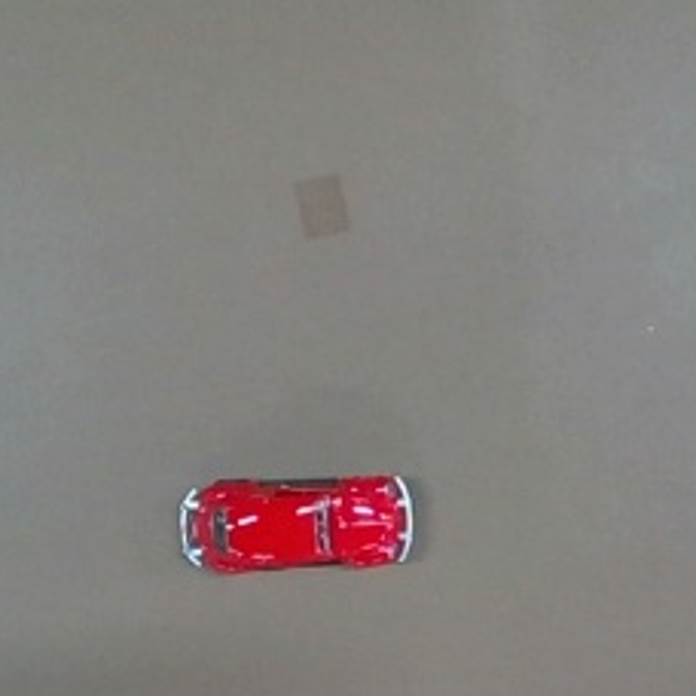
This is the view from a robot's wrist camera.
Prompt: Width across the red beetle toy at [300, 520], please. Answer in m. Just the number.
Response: 0.044

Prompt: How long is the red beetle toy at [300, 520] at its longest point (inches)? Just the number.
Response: 4.8

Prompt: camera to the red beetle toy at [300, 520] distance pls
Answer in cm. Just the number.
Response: 58.3

